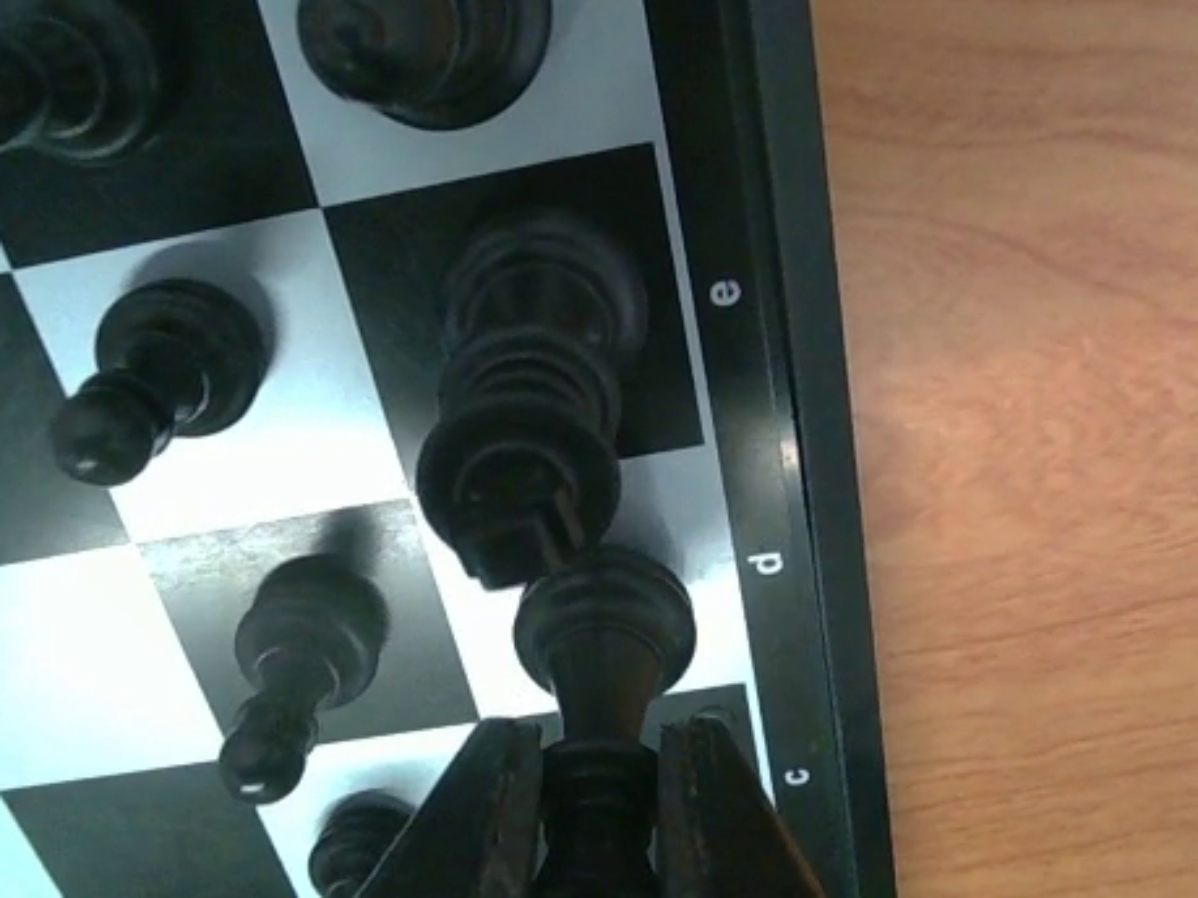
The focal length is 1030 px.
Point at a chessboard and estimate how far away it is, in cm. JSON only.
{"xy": [9, 854], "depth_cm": 13.3}
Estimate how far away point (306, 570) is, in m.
0.112
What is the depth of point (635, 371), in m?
0.103
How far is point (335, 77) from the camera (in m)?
0.060
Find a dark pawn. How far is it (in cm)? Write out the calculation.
Position in the image: (178, 345)
Endpoints: (98, 359), (228, 424)
Size in pixels = sqrt((228 - 98)^2 + (424 - 359)^2) = 145 px
Physical size: about 1.3 cm
Depth = focal length * physical size / size in pixels = 1030 * 1.3 / 145 = 9.2 cm
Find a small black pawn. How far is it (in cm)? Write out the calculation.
Position in the image: (317, 625)
Endpoints: (222, 769), (356, 576)
Size in pixels = sqrt((356 - 222)^2 + (769 - 576)^2) = 235 px
Physical size: about 2.4 cm
Depth = focal length * physical size / size in pixels = 1030 * 2.4 / 235 = 10.5 cm
